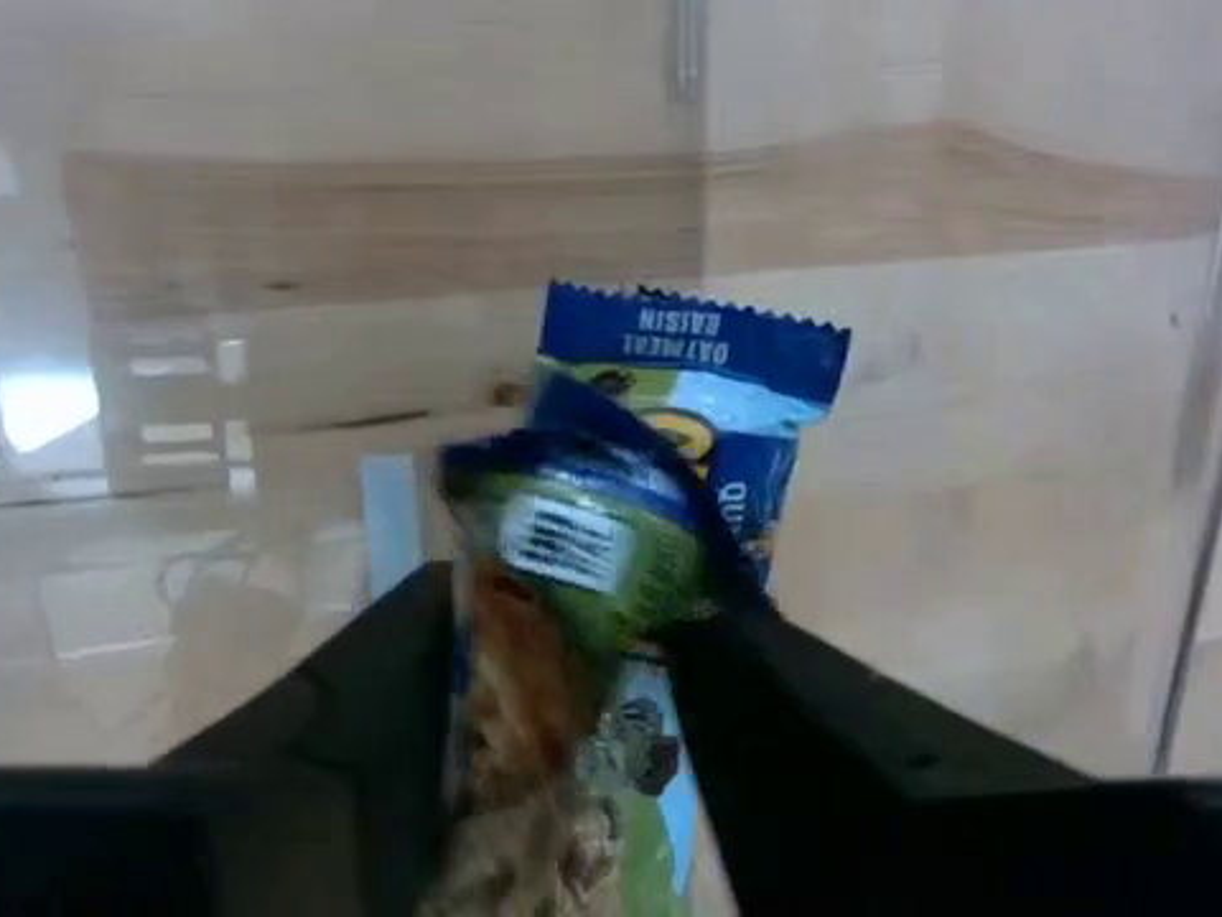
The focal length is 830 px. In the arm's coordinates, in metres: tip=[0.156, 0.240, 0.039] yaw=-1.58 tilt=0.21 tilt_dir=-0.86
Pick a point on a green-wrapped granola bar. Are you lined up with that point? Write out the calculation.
Green-wrapped granola bar: pixel (558, 640)
Where the gripper would land: (575, 608)
Offset right in the picture ≈ -0.007 m
Offset up in the picture ≈ 0.006 m, ignoring height (the point only appears below the landing spot because of the viewpoint)
Picture right, in the arm's axes = (cos(yaw), sin(yaw)) = (cos(-1.58), sin(-1.58)) = (-0.009, -1.000)
Picture up, in the arm's axes = (-sin(yaw), cos(yaw)) = (1.000, -0.009)
Move = offset right · picture right + offset up · picture up = -0.007 · (-0.009, -1.000) + 0.006 · (1.000, -0.009) = (0.006, 0.007) m
Goal = tip + move = (0.156, 0.240) + (0.006, 0.007) = (0.162, 0.247) m
Distance to move = √(0.006² + 0.007²) = 0.009 m
Lined up (within 0.02 m)? 0.009 < 0.02, so yes
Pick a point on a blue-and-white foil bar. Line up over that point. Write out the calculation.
Blue-and-white foil bar: pixel (711, 393)
Where the gripper would land: (575, 608)
Offset right in the picture ≈ 0.010 m
Offset up in the picture ≈ 0.031 m
Picture right, in the arm's axes = (cos(yaw), sin(yaw)) = (cos(-1.58), sin(-1.58)) = (-0.009, -1.000)
Picture up, in the arm's axes = (-sin(yaw), cos(yaw)) = (1.000, -0.009)
Move = offset right · picture right + offset up · picture up = 0.010 · (-0.009, -1.000) + 0.031 · (1.000, -0.009) = (0.031, -0.010) m
Goal = tip + move = (0.156, 0.240) + (0.031, -0.010) = (0.187, 0.230) m
Distance to move = √(0.031² + (-0.010)²) = 0.033 m
Lined up already (within 0.02 m)? 0.033 ≥ 0.02, so no
